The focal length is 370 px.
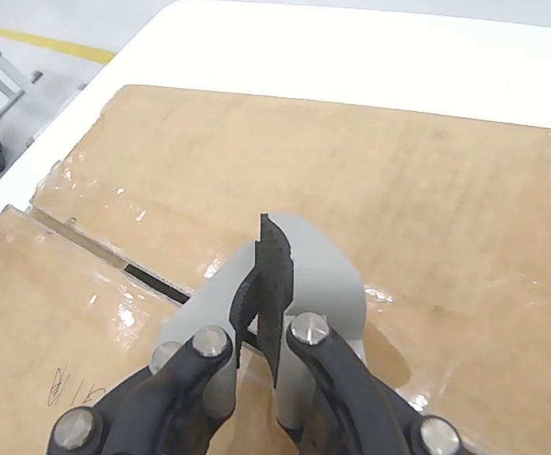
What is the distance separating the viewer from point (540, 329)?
0.104m

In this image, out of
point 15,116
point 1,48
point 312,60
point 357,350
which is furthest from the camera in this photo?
point 1,48

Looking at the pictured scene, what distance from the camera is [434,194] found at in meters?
0.139

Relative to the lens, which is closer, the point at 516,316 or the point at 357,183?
the point at 516,316

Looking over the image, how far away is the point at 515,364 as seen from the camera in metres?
0.102

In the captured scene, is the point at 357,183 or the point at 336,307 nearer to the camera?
the point at 336,307

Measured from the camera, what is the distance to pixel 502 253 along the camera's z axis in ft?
0.389

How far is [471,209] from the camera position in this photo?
13.0 cm

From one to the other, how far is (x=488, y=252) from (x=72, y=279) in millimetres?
195

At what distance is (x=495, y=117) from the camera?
0.340 m

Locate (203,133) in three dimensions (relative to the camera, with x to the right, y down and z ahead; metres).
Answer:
(-0.043, -0.053, 0.213)

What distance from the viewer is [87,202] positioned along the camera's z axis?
8.79 inches

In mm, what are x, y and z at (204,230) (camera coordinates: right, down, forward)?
(-35, 2, 176)

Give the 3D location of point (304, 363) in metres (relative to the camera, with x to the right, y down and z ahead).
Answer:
(0.006, 0.031, 0.083)

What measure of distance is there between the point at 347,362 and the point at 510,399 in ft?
0.184

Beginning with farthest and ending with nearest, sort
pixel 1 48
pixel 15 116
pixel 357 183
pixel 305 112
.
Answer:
pixel 1 48
pixel 15 116
pixel 305 112
pixel 357 183

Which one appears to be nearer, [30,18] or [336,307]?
[336,307]

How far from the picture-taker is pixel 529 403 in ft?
0.315

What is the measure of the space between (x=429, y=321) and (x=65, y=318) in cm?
17.0

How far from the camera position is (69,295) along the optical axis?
188 mm

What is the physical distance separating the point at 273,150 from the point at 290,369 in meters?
0.121

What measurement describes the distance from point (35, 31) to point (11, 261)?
357.9 centimetres

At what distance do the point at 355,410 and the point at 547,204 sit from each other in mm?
100
